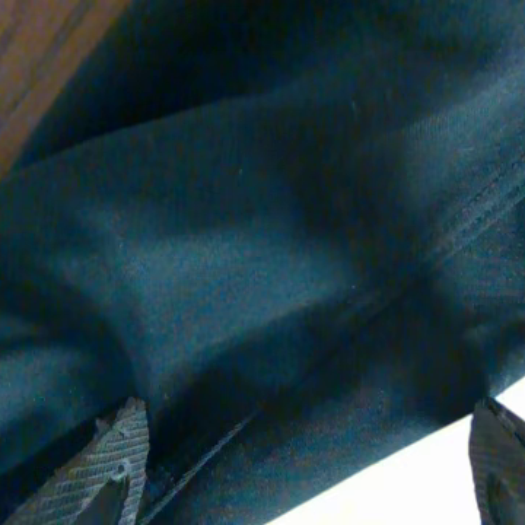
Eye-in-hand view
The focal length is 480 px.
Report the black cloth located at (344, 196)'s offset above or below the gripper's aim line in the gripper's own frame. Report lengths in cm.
4.4 centimeters up.
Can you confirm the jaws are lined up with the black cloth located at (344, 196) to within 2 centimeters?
Nope.
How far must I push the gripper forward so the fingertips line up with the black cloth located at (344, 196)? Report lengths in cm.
1.9 centimeters.
